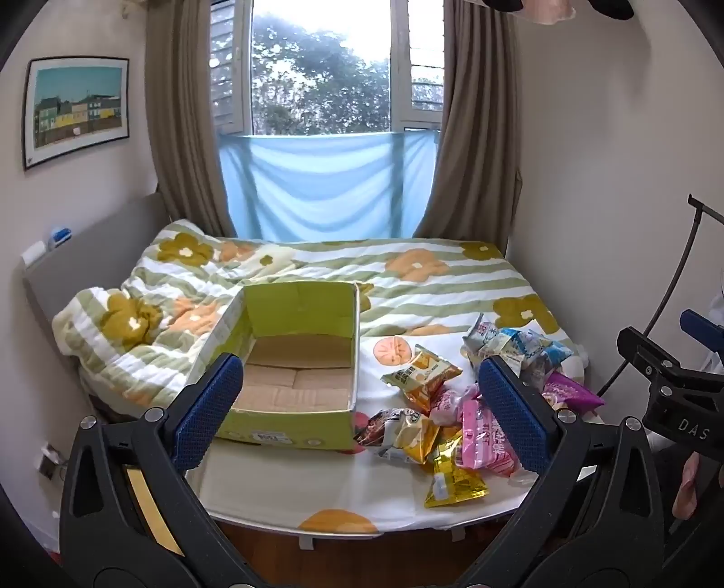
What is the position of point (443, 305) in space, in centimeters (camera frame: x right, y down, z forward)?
(30.7, 10.5, 100.9)

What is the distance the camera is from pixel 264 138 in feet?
4.560

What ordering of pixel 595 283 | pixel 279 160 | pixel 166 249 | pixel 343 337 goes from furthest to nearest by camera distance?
pixel 279 160 > pixel 166 249 > pixel 595 283 > pixel 343 337

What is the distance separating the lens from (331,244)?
4.637 ft

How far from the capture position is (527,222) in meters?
1.231

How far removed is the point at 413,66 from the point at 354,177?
778 mm

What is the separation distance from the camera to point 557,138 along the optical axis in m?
0.873

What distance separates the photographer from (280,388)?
470 millimetres

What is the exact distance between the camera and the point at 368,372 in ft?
1.703

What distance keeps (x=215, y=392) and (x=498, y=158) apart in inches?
62.53

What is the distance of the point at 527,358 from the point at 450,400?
6.37 inches

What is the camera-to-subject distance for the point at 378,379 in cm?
50.3

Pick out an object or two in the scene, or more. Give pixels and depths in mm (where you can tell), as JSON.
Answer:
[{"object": "light blue cloth", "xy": [326, 186], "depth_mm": 1516}, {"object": "plain brown floor", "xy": [290, 558]}]

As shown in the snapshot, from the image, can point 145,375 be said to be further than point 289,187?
No

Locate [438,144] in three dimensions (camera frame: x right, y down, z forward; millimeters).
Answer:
(417, -720, 1347)

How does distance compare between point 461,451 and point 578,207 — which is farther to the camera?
point 578,207

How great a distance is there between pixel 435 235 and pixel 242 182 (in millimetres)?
1183

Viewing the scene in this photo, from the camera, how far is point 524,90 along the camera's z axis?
101.6cm
